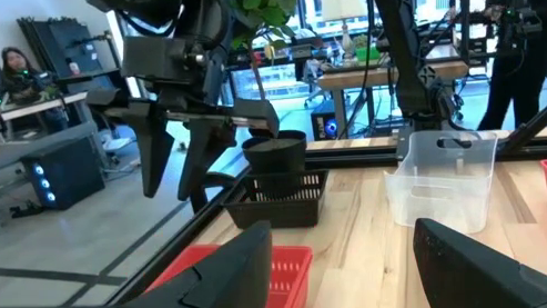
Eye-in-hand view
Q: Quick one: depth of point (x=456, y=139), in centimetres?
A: 59.9 centimetres.
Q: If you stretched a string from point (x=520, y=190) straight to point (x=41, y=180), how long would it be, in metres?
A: approx 3.447 metres
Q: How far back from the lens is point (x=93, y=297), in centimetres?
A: 190.0 centimetres.
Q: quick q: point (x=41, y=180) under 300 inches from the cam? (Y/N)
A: Y
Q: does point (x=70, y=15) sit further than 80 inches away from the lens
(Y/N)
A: Y
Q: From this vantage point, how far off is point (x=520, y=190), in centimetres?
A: It's 51.4 centimetres away.
